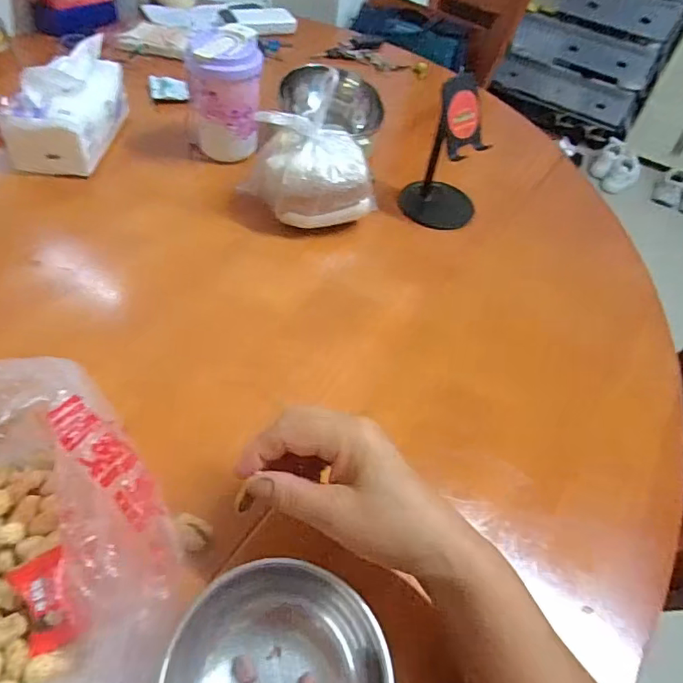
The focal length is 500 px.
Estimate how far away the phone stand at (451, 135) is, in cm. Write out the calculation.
Edge pixels: (473, 77), (413, 222)
Real size ≈ 18.6 cm
Size in pixels = √((473 − 413)² + (222 − 77)²) = 157 px
Depth = focal length × real size / size in pixels = 500 × 18.6 / 157 = 59.2 cm
